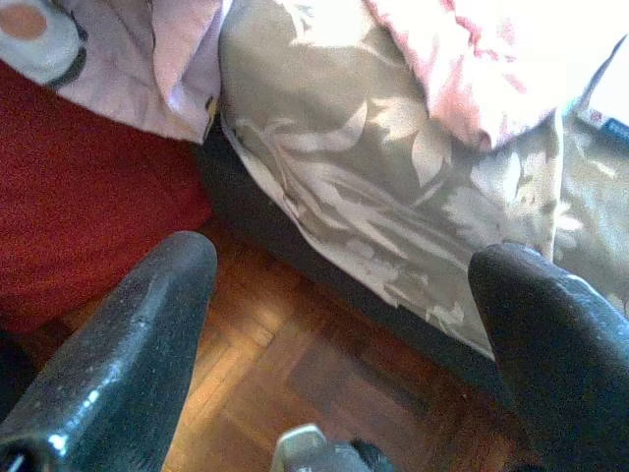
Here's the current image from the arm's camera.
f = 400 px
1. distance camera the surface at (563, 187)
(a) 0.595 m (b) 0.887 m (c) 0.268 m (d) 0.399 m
(c)
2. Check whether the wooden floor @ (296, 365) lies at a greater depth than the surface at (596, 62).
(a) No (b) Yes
(b)
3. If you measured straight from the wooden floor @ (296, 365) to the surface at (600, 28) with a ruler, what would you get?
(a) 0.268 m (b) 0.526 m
(b)
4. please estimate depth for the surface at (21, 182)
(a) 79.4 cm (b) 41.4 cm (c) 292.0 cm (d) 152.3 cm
(b)
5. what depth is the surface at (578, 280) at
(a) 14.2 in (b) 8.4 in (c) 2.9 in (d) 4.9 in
(c)
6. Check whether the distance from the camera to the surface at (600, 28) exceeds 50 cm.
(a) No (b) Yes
(a)
